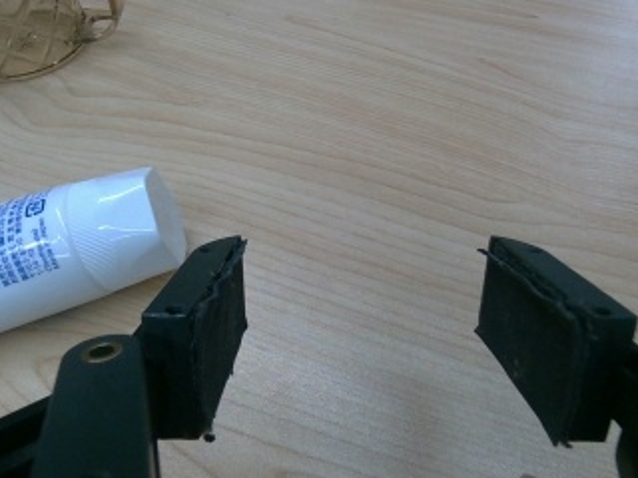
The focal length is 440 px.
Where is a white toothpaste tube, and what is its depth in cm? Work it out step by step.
Pixel: (26, 257)
Edges: (13, 200), (51, 314)
Apparent size = sqrt((51 - 13)**2 + (314 - 200)**2) = 120 px
Actual size ~ 3.8 cm
Depth = focal length * actual size / apparent size = 440 * 3.8 / 120 = 13.9 cm
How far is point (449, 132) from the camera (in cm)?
20.6
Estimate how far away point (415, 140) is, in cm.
20.2
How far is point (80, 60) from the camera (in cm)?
23.6
